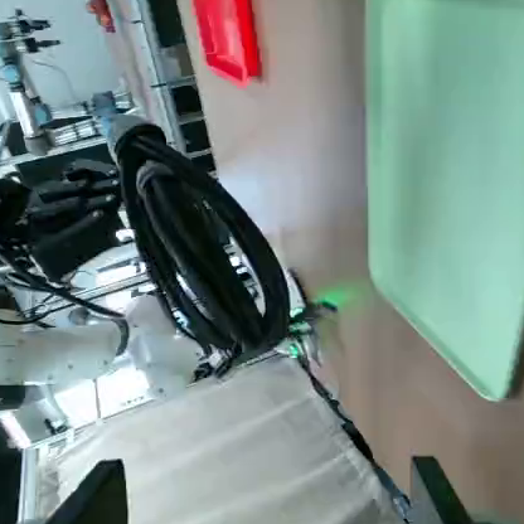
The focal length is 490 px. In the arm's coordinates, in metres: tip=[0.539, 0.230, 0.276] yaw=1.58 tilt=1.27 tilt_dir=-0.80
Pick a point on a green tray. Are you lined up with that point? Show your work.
Green tray: at (478, 69)
Where the gripper would land if it went straight down: right of the image
Error right in the image ≈ -0.241 m
Error up in the image ≈ -0.022 m
Image right, in the arm's axes = (cos(yaw), sin(yaw)) = (cos(1.58), sin(1.58)) = (-0.009, 1.000)
Image up, in the arm's axes = (-sin(yaw), cos(yaw)) = (-1.000, -0.009)
Move = error right * image right + error up * image up = -0.241 * (-0.009, 1.000) + (-0.022) * (-1.000, -0.009) = (0.024, -0.241) m
Goal = tip + move = (0.539, 0.230) + (0.024, -0.241) = (0.563, -0.011) m
Length of the move = sqrt(0.024^2 + (-0.241)^2) = 0.242 m
Lined up (within 0.02 m)? 0.242 >= 0.02, so no
